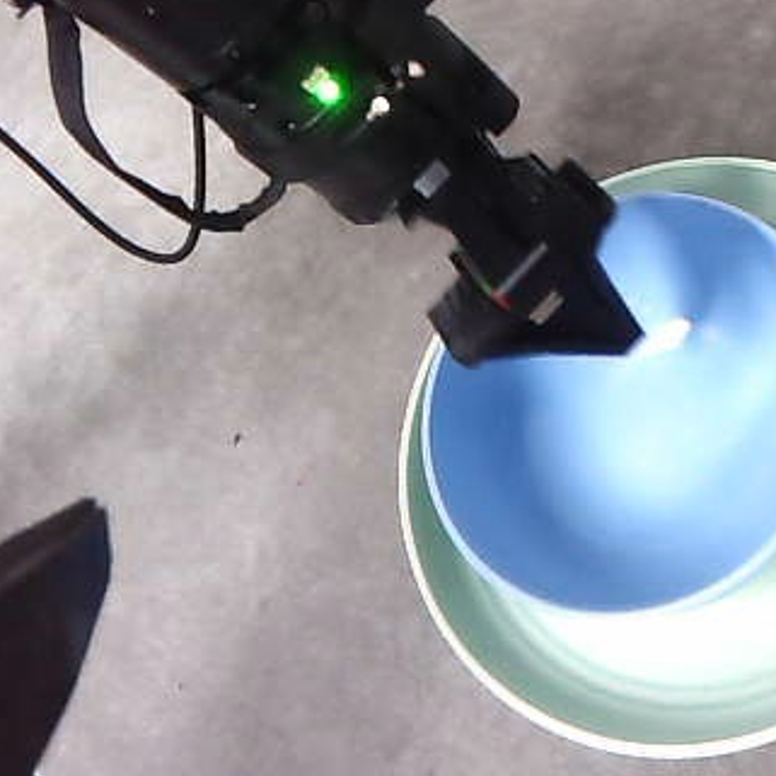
Query: lateral/vertical alignment correction for the green plate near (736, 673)
Reply in plain English.
Result: 68 mm right and 164 mm down should do it.
Query: Quick one: fingertip distance to the blue bowl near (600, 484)? Reply in plain English.
Result: 253 mm in a straight line.
Query: How deep is the green plate relative to the fingertips, in the gripper's pointing direction? Reply in plain English.
Result: 162 mm ahead.
